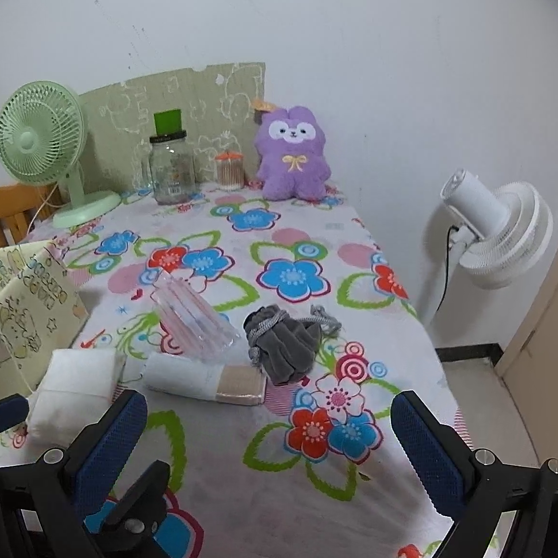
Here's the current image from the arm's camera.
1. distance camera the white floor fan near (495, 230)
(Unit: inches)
That's 19.4 in.
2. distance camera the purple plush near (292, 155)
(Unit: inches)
That's 19.3 in.
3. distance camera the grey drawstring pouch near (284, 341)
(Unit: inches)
That's 8.6 in.
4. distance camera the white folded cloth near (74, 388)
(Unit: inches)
That's 7.4 in.
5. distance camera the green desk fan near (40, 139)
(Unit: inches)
That's 13.3 in.
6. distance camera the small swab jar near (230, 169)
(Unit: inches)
That's 21.7 in.
